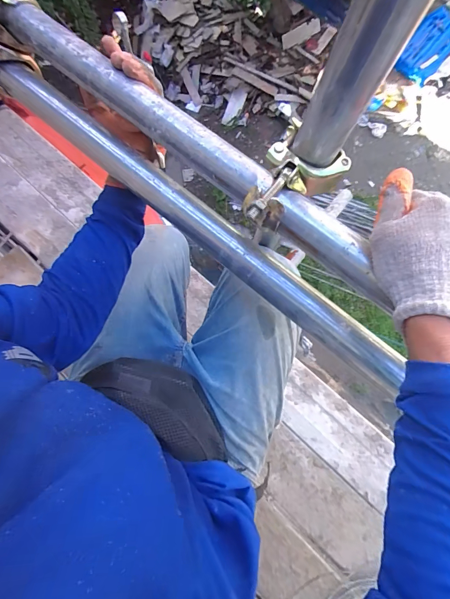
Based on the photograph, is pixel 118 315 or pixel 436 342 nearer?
pixel 436 342

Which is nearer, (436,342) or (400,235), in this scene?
(436,342)

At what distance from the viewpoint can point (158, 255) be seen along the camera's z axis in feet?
2.055

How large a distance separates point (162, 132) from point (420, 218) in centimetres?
28.2

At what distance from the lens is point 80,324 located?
1.463 ft

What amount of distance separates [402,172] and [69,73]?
1.338 ft

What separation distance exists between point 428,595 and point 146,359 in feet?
1.437

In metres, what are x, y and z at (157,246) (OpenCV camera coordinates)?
(-0.133, -0.103, 0.638)

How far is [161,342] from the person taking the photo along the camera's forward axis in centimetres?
56.3

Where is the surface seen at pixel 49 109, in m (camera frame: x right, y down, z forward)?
(-0.243, -0.263, 0.440)

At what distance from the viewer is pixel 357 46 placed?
0.735 ft

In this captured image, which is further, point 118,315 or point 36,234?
point 36,234

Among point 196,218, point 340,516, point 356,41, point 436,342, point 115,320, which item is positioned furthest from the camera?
point 340,516

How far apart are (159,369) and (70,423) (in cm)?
25.7

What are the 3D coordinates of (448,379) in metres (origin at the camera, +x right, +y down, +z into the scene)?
(0.159, 0.057, 0.240)

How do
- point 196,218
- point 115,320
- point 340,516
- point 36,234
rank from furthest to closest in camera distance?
point 36,234 → point 340,516 → point 115,320 → point 196,218

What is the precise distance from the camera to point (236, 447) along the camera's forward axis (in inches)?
19.43

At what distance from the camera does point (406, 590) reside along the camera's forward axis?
21.3 centimetres

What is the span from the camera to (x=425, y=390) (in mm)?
251

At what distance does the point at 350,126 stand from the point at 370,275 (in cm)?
13.9

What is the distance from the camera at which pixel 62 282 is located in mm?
435

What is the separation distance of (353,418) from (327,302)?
2.055 feet

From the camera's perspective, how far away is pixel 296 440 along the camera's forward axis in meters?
0.871
